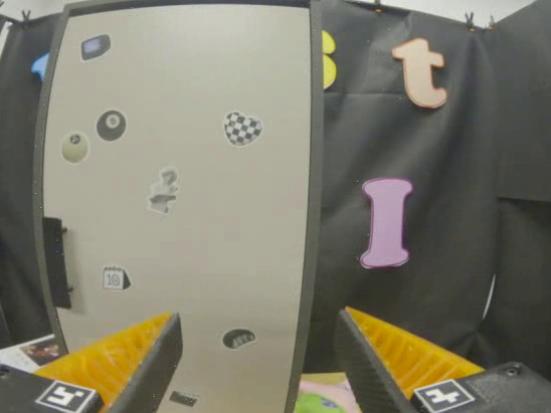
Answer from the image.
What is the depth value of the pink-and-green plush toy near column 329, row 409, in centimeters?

57.1 cm, roughly.

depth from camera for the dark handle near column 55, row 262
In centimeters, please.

I'd estimate 39.0 cm.

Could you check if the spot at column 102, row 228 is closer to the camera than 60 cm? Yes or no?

yes

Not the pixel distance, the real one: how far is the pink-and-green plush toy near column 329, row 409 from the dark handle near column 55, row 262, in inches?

They're about 25.1 in apart.

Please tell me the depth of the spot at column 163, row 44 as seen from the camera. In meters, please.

Somewhere near 0.369 m.

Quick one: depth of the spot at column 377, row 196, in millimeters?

Approximately 942 mm.

